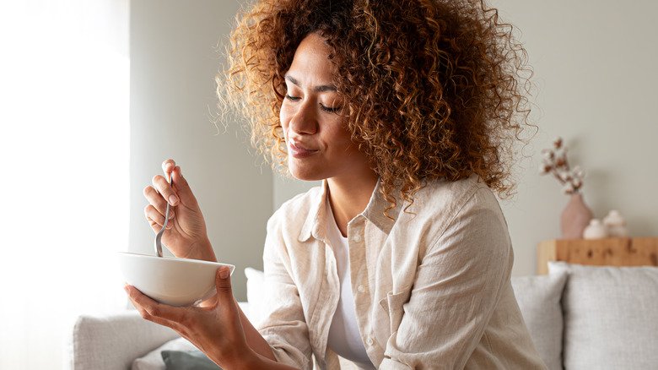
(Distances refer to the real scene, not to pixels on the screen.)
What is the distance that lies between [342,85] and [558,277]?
1618mm

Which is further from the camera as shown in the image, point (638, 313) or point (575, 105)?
point (575, 105)

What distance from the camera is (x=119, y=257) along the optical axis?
3.45 ft

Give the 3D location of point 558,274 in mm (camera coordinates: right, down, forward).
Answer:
(853, 335, 2660)

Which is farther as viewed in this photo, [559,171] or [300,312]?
[559,171]

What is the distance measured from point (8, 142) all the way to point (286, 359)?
142 cm

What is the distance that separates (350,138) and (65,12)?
5.32 feet

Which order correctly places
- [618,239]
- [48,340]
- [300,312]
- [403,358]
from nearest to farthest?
[403,358] < [300,312] < [48,340] < [618,239]

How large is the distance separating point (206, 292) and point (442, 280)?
1.53 ft

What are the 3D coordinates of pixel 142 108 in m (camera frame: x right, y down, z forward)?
(-0.79, -0.32, 3.02)

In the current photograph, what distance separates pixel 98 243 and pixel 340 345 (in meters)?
1.43

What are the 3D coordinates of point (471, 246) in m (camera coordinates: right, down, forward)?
(0.26, 0.11, 1.33)

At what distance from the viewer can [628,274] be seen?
2600 mm

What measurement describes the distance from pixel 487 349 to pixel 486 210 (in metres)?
0.28

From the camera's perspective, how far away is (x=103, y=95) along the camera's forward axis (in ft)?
8.95

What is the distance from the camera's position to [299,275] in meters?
1.59

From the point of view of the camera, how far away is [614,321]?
252cm

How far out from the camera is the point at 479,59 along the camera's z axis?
1450 mm

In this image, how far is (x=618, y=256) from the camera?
315cm

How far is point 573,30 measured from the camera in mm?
3467

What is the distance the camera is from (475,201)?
1.35 m

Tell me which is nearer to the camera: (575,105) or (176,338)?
(176,338)

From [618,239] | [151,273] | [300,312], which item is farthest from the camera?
[618,239]
